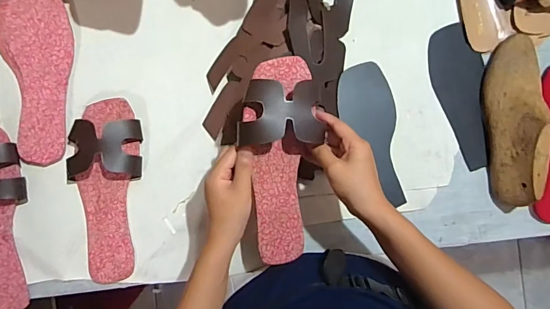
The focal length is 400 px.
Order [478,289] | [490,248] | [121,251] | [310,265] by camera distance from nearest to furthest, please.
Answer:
[478,289]
[310,265]
[121,251]
[490,248]

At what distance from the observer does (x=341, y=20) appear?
565 millimetres

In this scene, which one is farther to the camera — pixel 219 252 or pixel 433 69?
pixel 433 69

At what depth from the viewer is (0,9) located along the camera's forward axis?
55.4 centimetres

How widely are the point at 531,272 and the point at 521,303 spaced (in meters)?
0.109

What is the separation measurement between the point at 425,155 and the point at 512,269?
103.9 cm

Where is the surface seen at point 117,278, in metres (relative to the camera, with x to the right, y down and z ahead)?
(-0.209, 0.165, 0.531)

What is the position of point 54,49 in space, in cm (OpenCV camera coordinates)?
(-30.2, -14.3, 54.8)

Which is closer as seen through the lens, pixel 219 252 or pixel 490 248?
pixel 219 252

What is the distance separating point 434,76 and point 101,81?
0.477 meters

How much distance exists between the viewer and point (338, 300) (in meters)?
0.412

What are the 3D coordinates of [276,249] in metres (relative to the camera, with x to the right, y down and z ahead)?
(0.002, 0.115, 0.481)

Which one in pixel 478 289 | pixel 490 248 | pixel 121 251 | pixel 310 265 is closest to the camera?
pixel 478 289

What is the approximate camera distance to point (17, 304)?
0.517 m

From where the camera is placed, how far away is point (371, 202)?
1.388 ft

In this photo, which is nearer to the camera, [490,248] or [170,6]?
[170,6]

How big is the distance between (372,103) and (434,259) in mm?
241

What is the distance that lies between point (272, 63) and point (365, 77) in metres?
0.187

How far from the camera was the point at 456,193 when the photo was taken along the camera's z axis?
1.853 ft

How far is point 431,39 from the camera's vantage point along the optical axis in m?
0.575

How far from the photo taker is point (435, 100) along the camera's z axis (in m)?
0.567

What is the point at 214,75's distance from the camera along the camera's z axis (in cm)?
55.6

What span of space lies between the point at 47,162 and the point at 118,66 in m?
0.161
